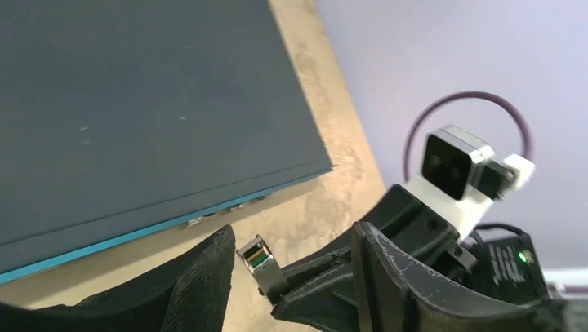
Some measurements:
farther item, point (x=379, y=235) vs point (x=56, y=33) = Point (x=56, y=33).
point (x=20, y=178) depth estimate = 22.2 centimetres.
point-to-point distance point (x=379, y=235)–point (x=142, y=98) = 25.9 centimetres.
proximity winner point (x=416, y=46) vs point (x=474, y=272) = Point (x=474, y=272).
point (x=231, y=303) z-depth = 35.9 centimetres.
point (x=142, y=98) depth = 30.9 centimetres.
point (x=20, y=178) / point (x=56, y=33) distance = 11.7 centimetres.
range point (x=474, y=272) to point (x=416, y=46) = 56.9 centimetres.
